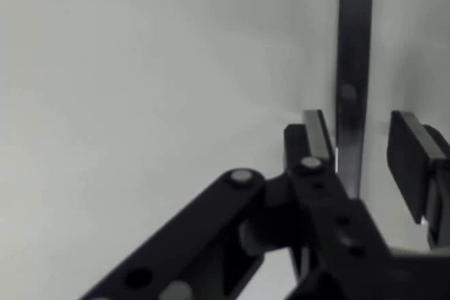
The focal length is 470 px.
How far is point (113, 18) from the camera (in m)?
0.170
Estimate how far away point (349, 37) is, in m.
0.162
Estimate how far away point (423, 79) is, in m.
0.171
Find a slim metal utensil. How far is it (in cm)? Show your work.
Location: (355, 24)
Edges: (335, 74), (369, 75)
Apparent span = √((369 - 335)² + (75 - 74)²) = 34 px
True span ≈ 1.2 cm
Distance = focal length · true span / apparent span = 470 · 1.2 / 34 = 16.6 cm
